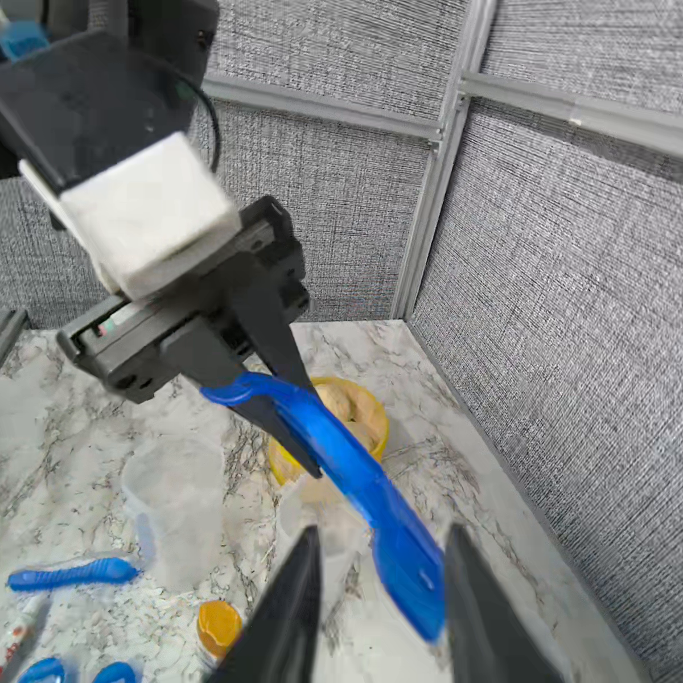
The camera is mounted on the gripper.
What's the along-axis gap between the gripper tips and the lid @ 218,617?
10.0 centimeters
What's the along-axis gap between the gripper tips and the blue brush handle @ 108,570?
17.8 centimeters
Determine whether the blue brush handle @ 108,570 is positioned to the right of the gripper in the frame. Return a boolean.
false
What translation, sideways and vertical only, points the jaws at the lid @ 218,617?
12.4 centimeters to the left; 21.5 centimeters down
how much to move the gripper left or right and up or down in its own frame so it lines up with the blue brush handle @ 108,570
28.0 centimeters to the left; 28.4 centimeters down
